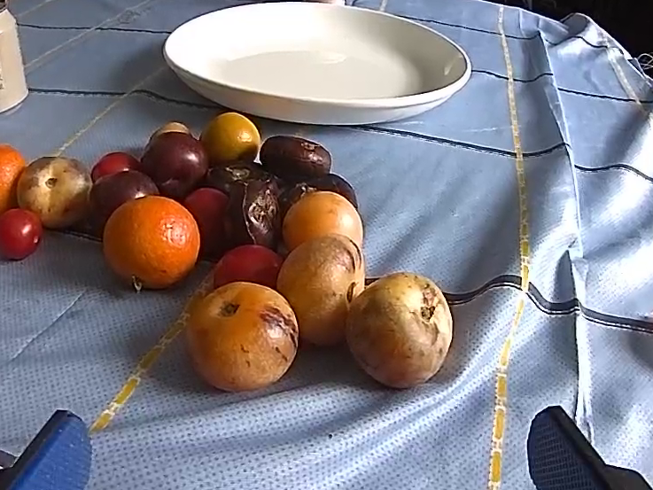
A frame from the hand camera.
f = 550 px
[INFO] object width the brown fruit at <242, 330>: 42 mm.
[INFO] Euclidean distance the brown fruit at <242, 330> to the white oval plate at <291, 62>: 346 mm.
[INFO] farther object (the white oval plate at <291, 62> | the brown fruit at <242, 330>): The white oval plate.
